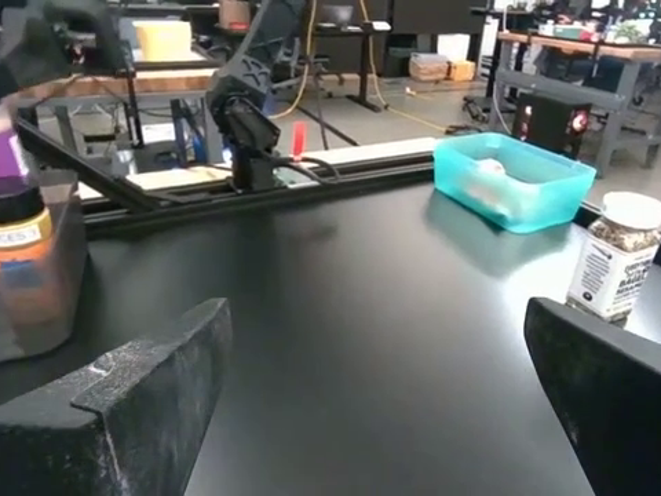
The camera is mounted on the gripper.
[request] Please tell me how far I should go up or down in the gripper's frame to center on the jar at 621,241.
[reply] Down by 0.067 meters.
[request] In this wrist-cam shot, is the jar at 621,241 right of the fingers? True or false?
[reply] True.
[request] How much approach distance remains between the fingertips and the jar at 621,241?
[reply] 0.237 meters.
